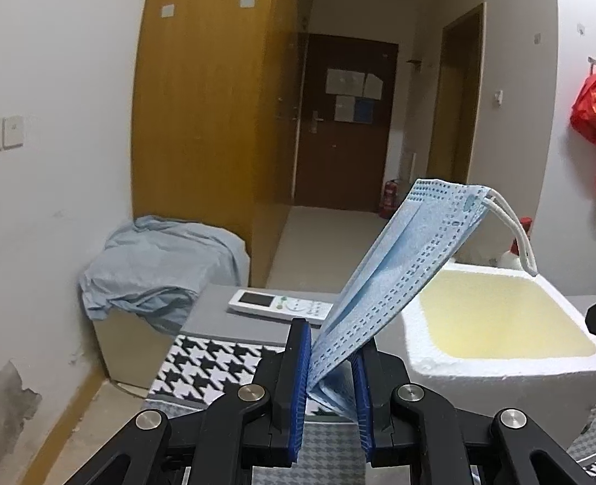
Q1. Estimate the extra distance from the camera to pixel (62, 319) compared with pixel (595, 385). Reply in plain English.
A1. Seen from the camera, pixel (62, 319) lies further off than pixel (595, 385) by about 79.8 centimeters.

Q2. Pixel (595, 385) is how far from pixel (552, 395)? Reply in plain English.
A2. Pixel (552, 395) and pixel (595, 385) are 4.3 centimeters apart.

Q3. Which of the two, pixel (499, 150) or pixel (311, 56), is further from the camera? Reply in plain English.
A3. Between pixel (499, 150) and pixel (311, 56), the object deeper in the scene is pixel (311, 56).

Q4. Estimate the distance that separates pixel (499, 150) and pixel (444, 272). Reply in plain English.
A4. Pixel (499, 150) and pixel (444, 272) are 168.0 centimeters apart.

Q5. Let me know the depth of pixel (444, 272). Reply in plain English.
A5. Pixel (444, 272) is at a depth of 30.5 centimeters.

